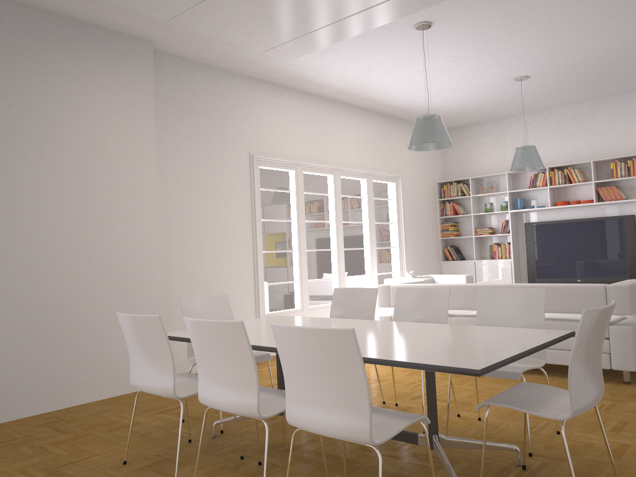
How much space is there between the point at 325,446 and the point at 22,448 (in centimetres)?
208

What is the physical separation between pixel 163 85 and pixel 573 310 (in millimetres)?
4682

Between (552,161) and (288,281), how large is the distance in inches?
199

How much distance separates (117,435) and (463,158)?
316 inches

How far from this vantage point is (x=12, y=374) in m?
4.48

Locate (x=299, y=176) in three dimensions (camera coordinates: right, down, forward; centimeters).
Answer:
(-25, -68, 744)

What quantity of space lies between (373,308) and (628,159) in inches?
235

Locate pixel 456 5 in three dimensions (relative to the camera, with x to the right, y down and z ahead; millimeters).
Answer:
(1301, -2078, 5162)

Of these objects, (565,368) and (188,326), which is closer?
(188,326)

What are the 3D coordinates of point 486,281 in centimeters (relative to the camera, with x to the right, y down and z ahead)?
(290, 95, 951)

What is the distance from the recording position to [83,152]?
5.05m

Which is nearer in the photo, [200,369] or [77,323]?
[200,369]

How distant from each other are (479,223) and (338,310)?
5836mm

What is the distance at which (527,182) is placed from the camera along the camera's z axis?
9341mm

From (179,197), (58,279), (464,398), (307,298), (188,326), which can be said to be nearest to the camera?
(188,326)

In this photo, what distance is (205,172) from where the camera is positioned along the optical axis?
628 cm

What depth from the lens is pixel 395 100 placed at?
27.2 feet

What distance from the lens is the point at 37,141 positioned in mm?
4751

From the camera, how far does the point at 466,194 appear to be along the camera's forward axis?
388 inches

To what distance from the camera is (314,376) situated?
231 centimetres

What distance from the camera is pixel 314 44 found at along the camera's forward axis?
216 inches

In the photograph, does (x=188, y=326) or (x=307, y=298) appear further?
(x=307, y=298)

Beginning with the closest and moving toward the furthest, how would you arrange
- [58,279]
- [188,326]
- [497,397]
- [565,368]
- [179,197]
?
[497,397] → [188,326] → [58,279] → [565,368] → [179,197]
